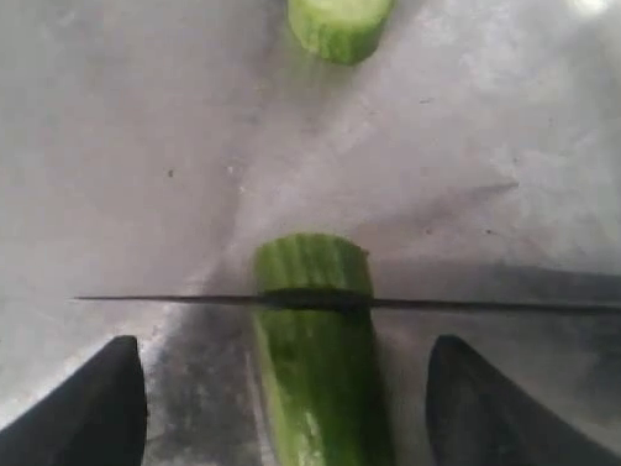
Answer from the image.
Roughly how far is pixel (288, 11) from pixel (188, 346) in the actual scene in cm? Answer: 8.9
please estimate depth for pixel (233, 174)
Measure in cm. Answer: 15.0
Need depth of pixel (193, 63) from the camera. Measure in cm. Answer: 15.4
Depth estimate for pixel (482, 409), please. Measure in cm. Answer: 9.4
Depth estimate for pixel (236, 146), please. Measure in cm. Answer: 15.1
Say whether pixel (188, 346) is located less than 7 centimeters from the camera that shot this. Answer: nope
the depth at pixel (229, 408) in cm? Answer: 13.9
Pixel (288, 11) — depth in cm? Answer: 15.9
